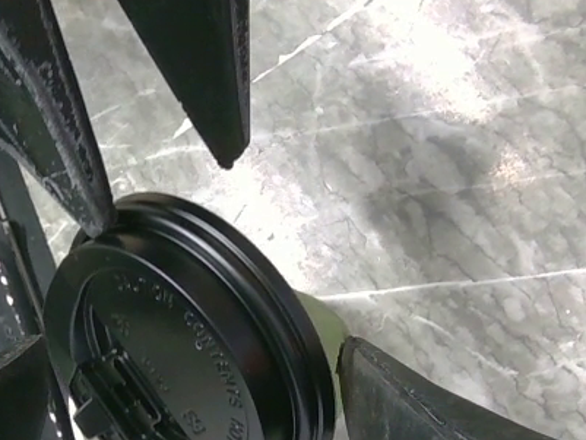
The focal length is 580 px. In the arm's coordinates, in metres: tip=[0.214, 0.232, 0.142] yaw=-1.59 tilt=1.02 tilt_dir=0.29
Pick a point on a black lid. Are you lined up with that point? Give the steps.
Black lid: pixel (189, 358)
Where the gripper would land if it went straight down: (193, 350)
Offset right in the picture ≈ 0.007 m
Offset up in the picture ≈ -0.001 m
Picture right, in the arm's axes = (cos(yaw), sin(yaw)) = (cos(-1.59), sin(-1.59)) = (-0.019, -1.000)
Picture up, in the arm's axes = (-sin(yaw), cos(yaw)) = (1.000, -0.019)
Move = offset right · picture right + offset up · picture up = 0.007 · (-0.019, -1.000) + (-0.001) · (1.000, -0.019) = (-0.001, -0.007) m
New position = tip + move = (0.214, 0.232) + (-0.001, -0.007) = (0.213, 0.225) m
Distance to move = √((-0.001)² + (-0.007)²) = 0.007 m
Lined up (within 0.02 m)? 0.007 < 0.02, so yes
